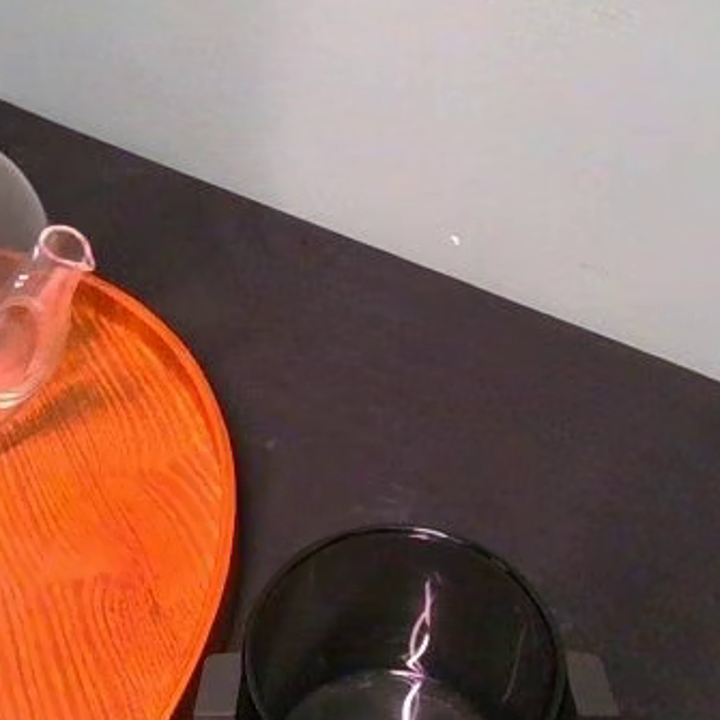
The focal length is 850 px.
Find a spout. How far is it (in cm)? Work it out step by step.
Position in the image: (20, 340)
Edges: (4, 299), (65, 340)
Apparent span = sqrt((65 - 4)^2 + (340 - 299)^2) = 73 px
Real span: about 2.2 cm
Depth = focal length * real span / apparent span = 850 * 2.2 / 73 = 25.6 cm
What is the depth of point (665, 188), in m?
0.319
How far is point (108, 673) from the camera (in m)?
0.225
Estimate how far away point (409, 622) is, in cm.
20.3
